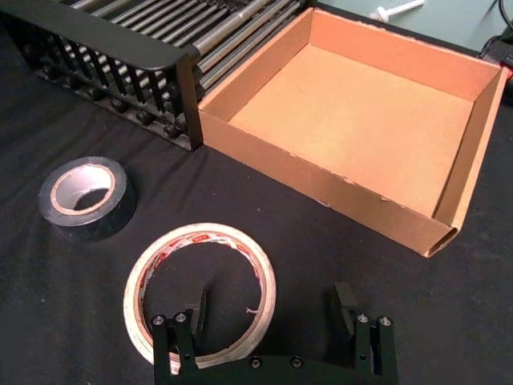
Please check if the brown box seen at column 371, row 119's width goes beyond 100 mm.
Yes
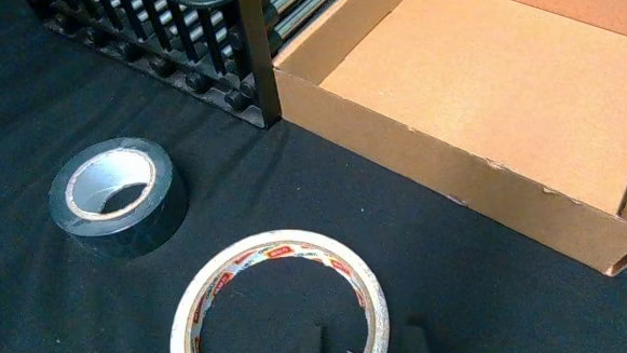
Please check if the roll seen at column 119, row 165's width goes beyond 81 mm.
No
